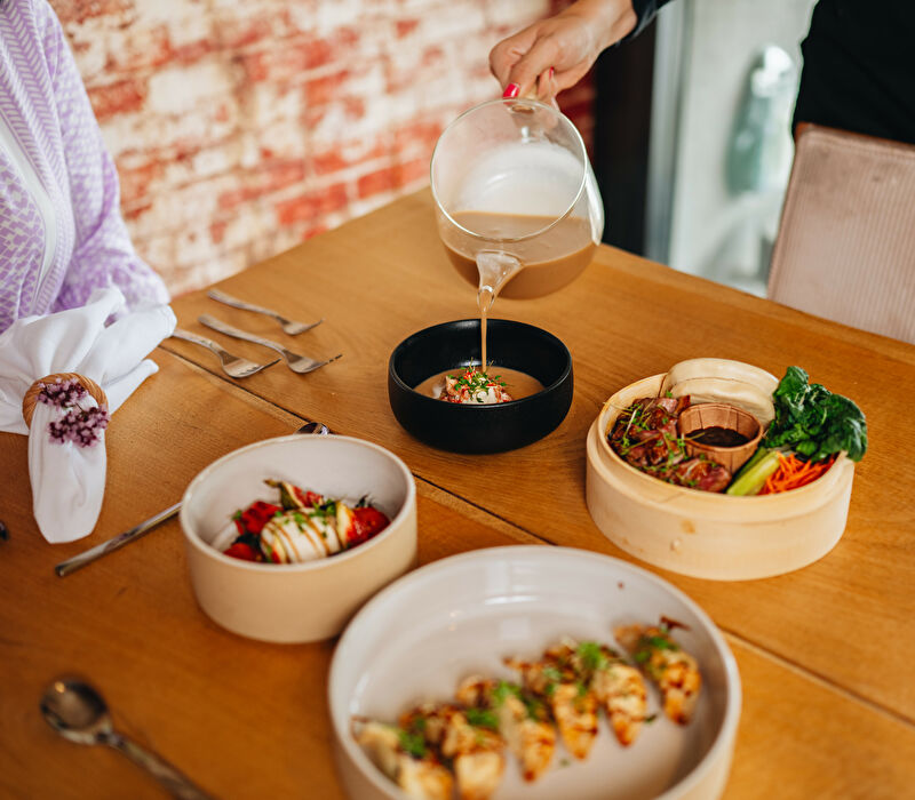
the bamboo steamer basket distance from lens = 33 inches
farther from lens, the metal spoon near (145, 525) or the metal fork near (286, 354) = the metal fork
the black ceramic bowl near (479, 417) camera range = 37 inches
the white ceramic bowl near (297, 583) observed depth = 31 inches
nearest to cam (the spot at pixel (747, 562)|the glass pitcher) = the spot at pixel (747, 562)
